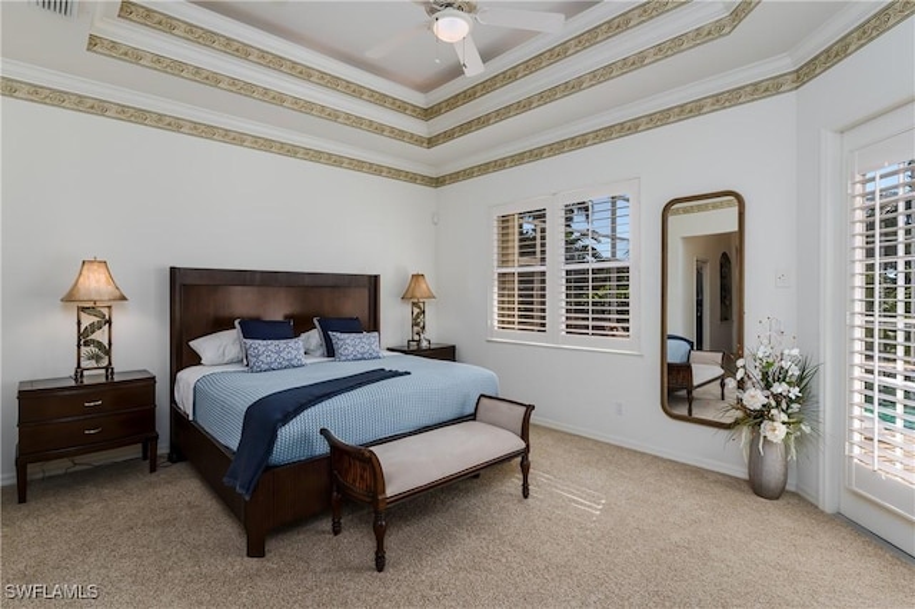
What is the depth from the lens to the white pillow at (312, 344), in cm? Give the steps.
Edge pixels: (312, 328), (322, 357)
Physical span parallel to the image plane ≈ 29.6 cm
Span in pixels = √((322 − 312)² + (357 − 328)²) = 31 px
Focal length ≈ 450 px
Depth = focal length × physical span / span in pixels = 450 × 29.6 / 31 = 429.7 cm
